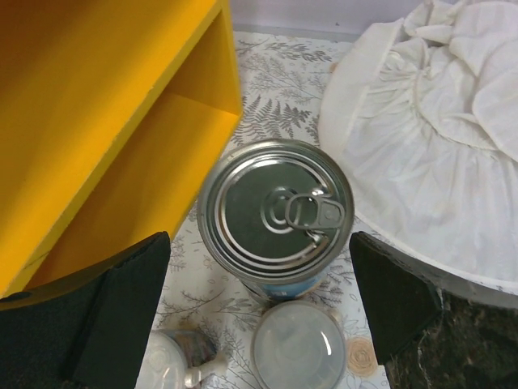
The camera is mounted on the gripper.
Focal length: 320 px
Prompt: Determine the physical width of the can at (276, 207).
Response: About 3.3 in.

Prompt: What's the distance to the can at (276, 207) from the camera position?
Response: About 6.9 in.

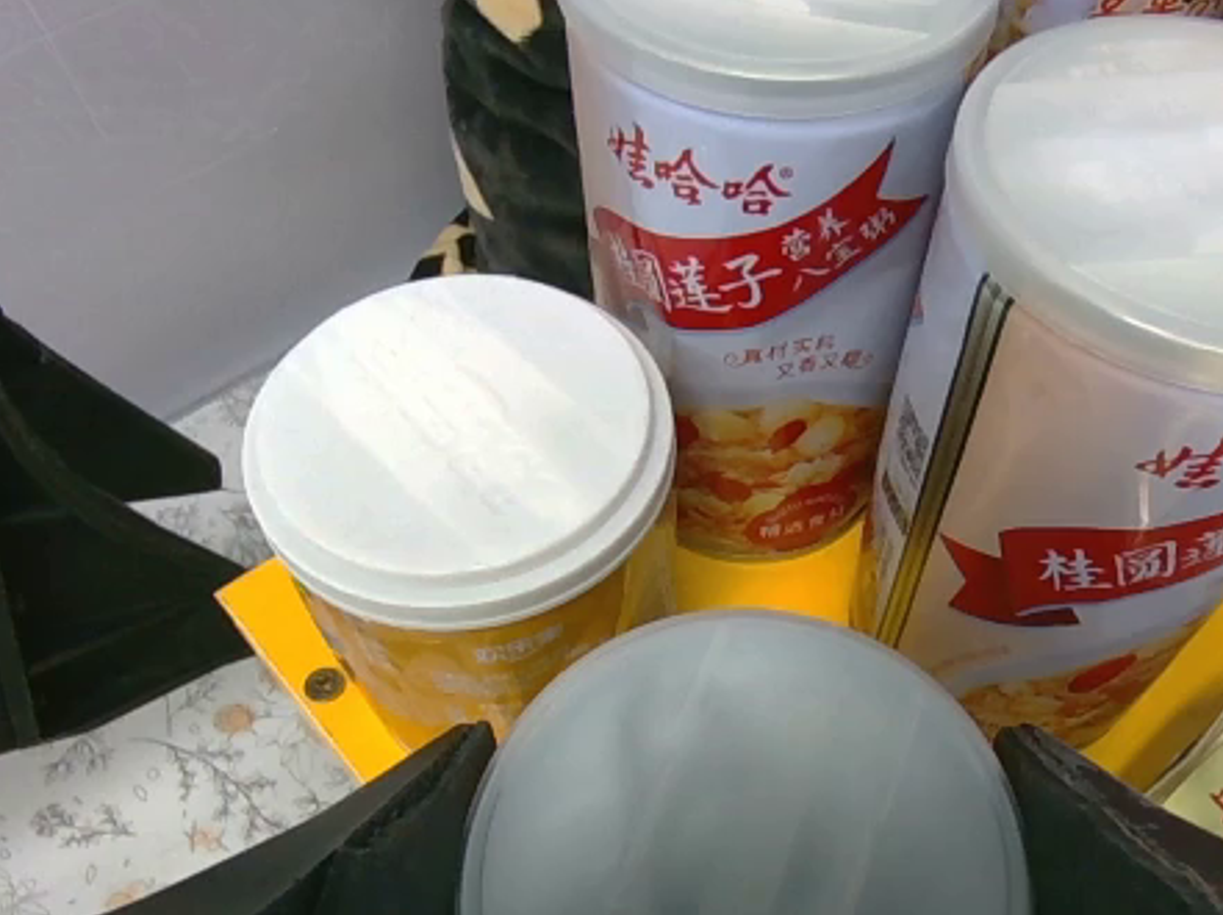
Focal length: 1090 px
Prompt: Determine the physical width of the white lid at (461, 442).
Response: About 2.5 in.

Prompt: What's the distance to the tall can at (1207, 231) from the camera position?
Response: About 5.0 in.

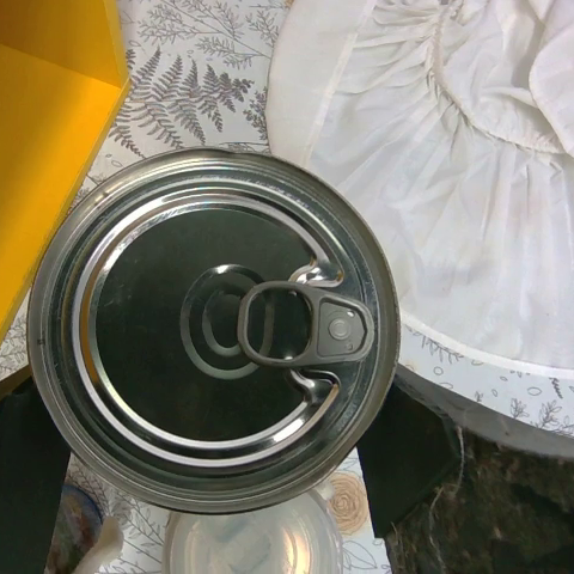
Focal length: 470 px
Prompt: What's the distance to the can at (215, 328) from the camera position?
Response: About 4.2 in.

